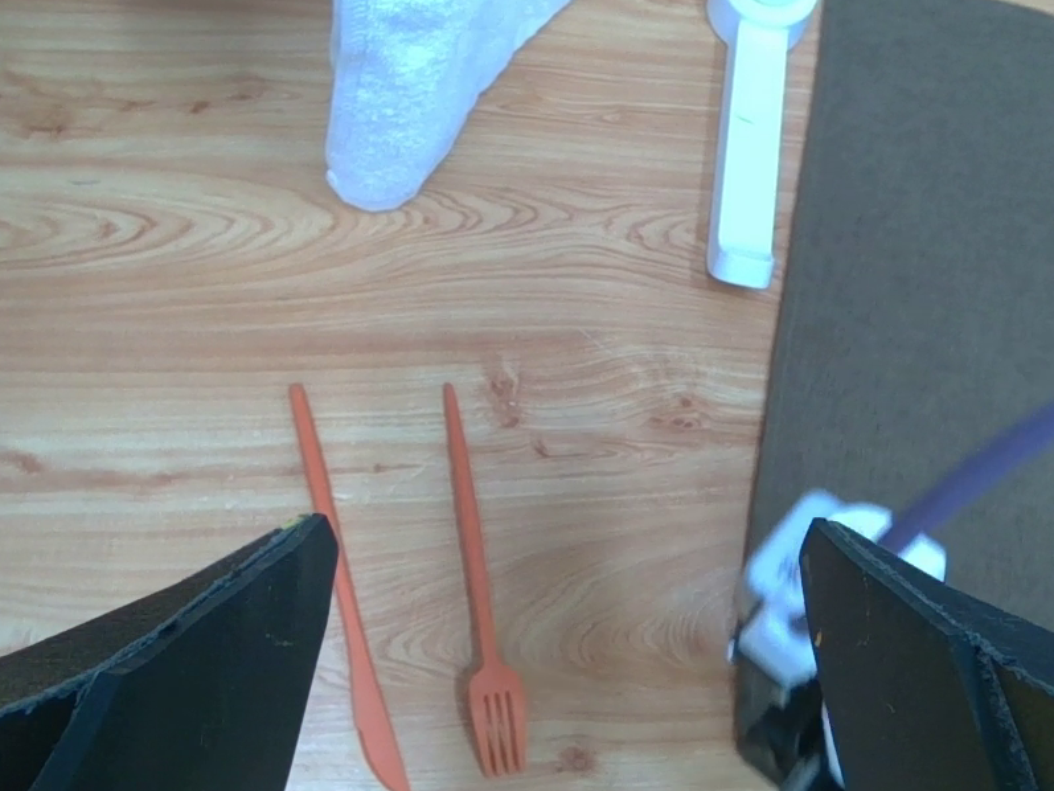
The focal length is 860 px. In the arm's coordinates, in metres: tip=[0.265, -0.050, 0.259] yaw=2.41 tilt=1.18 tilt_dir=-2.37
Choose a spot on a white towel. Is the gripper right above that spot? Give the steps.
White towel: pixel (445, 7)
Spot straight below the gripper: (472, 635)
Offset right in the image ≈ -0.030 m
Offset up in the image ≈ 0.195 m
Image right, in the arm's axes = (cos(yaw), sin(yaw)) = (cos(2.41), sin(2.41)) = (-0.744, 0.668)
Image up, in the arm's axes = (-sin(yaw), cos(yaw)) = (-0.668, -0.744)
Move = offset right × image right + offset up × image up = -0.030 × (-0.744, 0.668) + 0.195 × (-0.668, -0.744) = (-0.108, -0.165) m
New position = tip + move = (0.265, -0.050) + (-0.108, -0.165) = (0.157, -0.215) m
Distance to move = √((-0.108)² + (-0.165)²) = 0.197 m
Lined up (within 0.02 m)? 0.197 ≥ 0.02, so no
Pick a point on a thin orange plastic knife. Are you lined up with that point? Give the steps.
Thin orange plastic knife: pixel (374, 724)
Spot straight below the gripper: (472, 635)
Offset right in the image ≈ -0.040 m
Offset up in the image ≈ -0.037 m
Image right, in the arm's axes = (cos(yaw), sin(yaw)) = (cos(2.41), sin(2.41)) = (-0.744, 0.668)
Image up, in the arm's axes = (-sin(yaw), cos(yaw)) = (-0.668, -0.744)
Move = offset right × image right + offset up × image up = -0.040 × (-0.744, 0.668) + (-0.037) × (-0.668, -0.744) = (0.054, 0.001) m
New position = tip + move = (0.265, -0.050) + (0.054, 0.001) = (0.319, -0.049) m
Distance to move = √(0.054² + 0.001²) = 0.054 m
Lined up (within 0.02 m)? 0.054 ≥ 0.02, so no
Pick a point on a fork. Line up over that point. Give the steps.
Fork: pixel (497, 688)
Spot straight below the gripper: (472, 635)
Offset right in the image ≈ 0.011 m
Offset up in the image ≈ -0.023 m
Image right, in the arm's axes = (cos(yaw), sin(yaw)) = (cos(2.41), sin(2.41)) = (-0.744, 0.668)
Image up, in the arm's axes = (-sin(yaw), cos(yaw)) = (-0.668, -0.744)
Move = offset right × image right + offset up × image up = 0.011 × (-0.744, 0.668) + (-0.023) × (-0.668, -0.744) = (0.007, 0.024) m
New position = tip + move = (0.265, -0.050) + (0.007, 0.024) = (0.272, -0.026) m
Distance to move = √(0.007² + 0.024²) = 0.025 m
Lined up already (within 0.02 m)? 0.025 ≥ 0.02, so no
